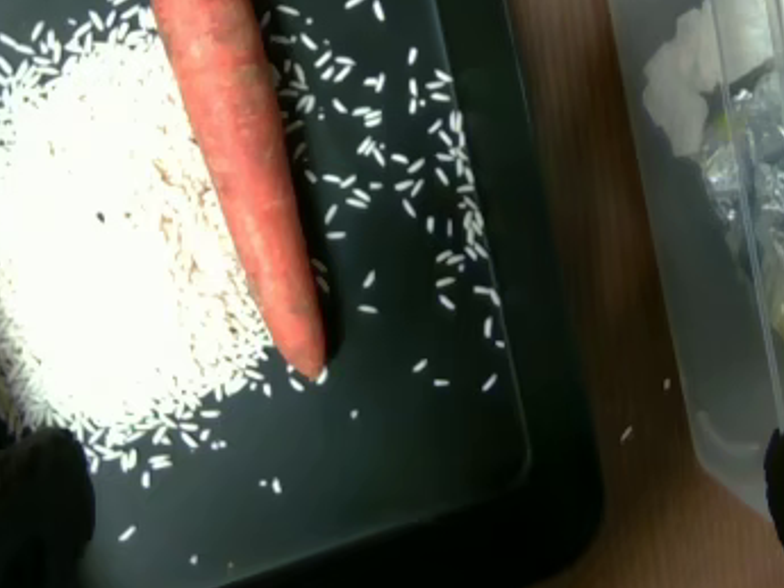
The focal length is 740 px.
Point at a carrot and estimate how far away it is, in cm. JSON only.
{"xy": [207, 26], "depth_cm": 21.5}
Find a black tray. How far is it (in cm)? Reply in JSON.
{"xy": [435, 509], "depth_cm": 26.7}
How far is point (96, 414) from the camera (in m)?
0.236
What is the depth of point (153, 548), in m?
0.244
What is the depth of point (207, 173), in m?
0.238
